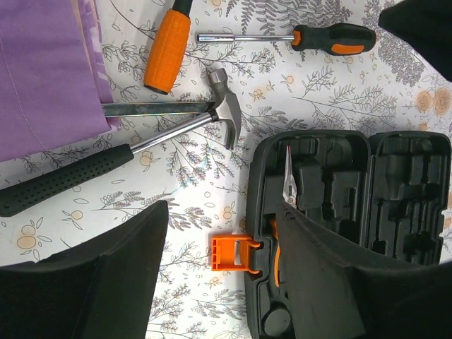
To drag the case near (376, 190) away from the centre of the photo, which way should it be pulled, right or left?
Answer: Right
Reading the photo right to left like a line of Arabic text, do you come to the case near (376, 190) before or after the photo's centre?
Answer: Before
